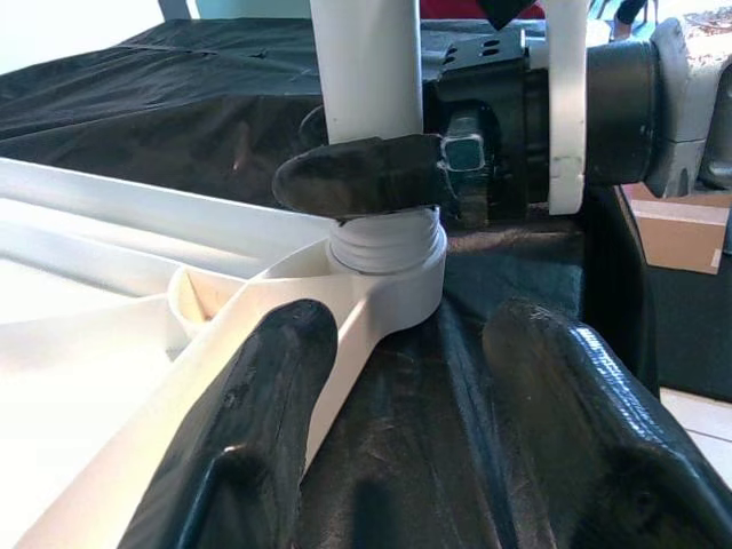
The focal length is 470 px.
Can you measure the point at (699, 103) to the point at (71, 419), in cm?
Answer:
24.5 centimetres or so.
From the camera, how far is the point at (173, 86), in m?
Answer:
0.483 metres or so.
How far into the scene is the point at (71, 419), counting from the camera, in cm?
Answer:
I'd say 18.6 centimetres.
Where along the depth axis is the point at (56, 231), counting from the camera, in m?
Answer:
Its depth is about 0.247 metres.
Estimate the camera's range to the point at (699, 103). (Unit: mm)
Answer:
Looks like 131 millimetres.
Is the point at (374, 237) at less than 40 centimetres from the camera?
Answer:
Yes.
